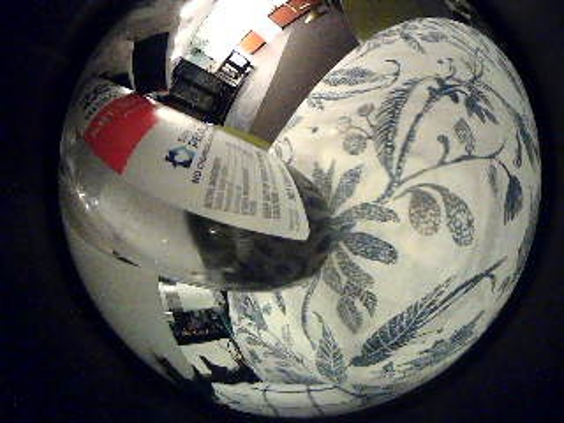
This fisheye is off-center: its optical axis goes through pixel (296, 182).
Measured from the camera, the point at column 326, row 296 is 0.073 metres away.
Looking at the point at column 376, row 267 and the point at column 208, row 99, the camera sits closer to the point at column 376, row 267.
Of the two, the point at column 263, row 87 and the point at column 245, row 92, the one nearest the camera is the point at column 263, row 87.
